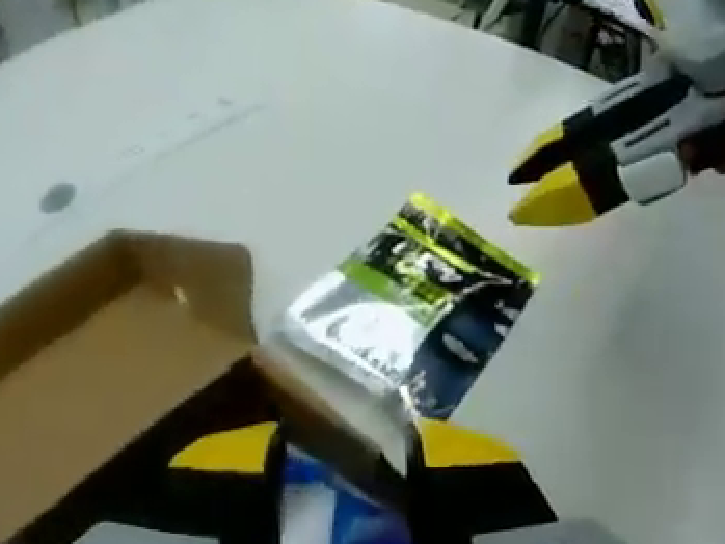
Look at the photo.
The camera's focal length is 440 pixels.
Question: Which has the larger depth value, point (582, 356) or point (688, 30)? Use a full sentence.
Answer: In this photo, of point (582, 356) and point (688, 30), the more distant one is point (582, 356).

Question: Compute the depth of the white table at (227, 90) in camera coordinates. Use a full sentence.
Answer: The distance between the camera and the white table at (227, 90) comes out to 0.469m.

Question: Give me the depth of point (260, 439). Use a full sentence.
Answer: From the lens, point (260, 439) is about 0.100m away.

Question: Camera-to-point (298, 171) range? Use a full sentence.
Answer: The range from the camera to point (298, 171) is 0.373m.

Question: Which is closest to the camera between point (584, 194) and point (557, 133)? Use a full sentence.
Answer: Of point (584, 194) and point (557, 133), the one in front from the camera's view is point (584, 194).

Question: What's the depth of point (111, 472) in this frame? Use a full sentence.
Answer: The camera sees point (111, 472) at a depth of 0.127m.

